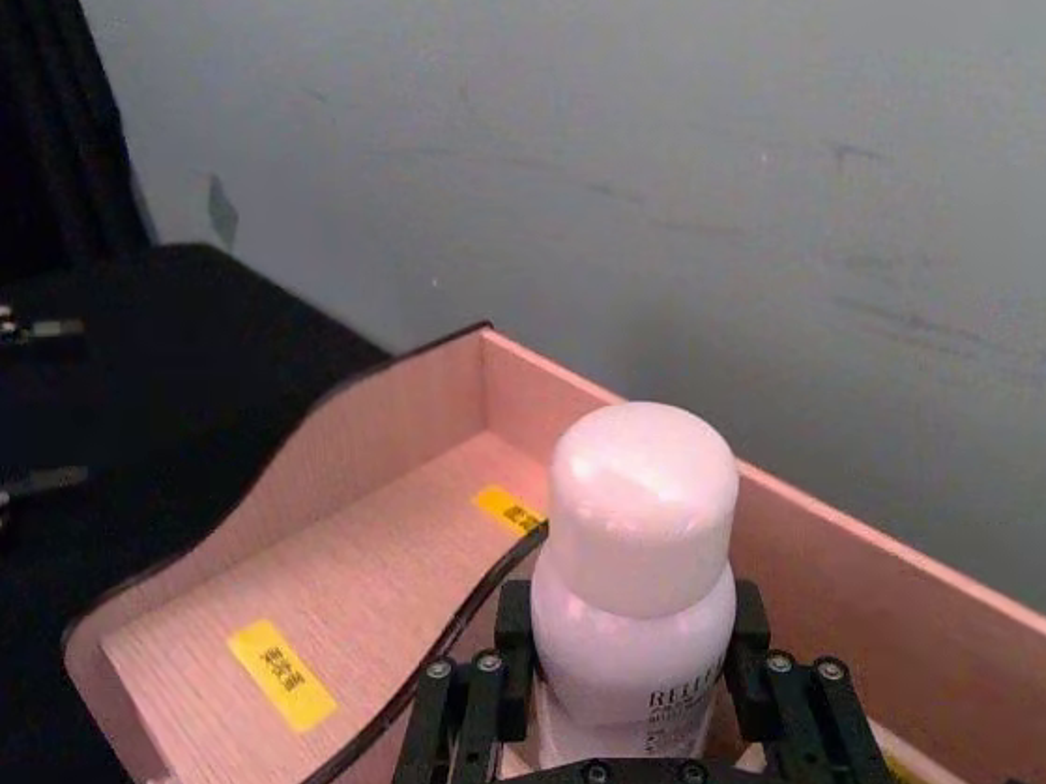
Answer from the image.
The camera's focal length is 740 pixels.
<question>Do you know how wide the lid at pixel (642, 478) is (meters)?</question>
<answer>Best guess: 0.031 m.</answer>
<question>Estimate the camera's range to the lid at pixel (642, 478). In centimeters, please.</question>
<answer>Estimated at 12.1 cm.</answer>
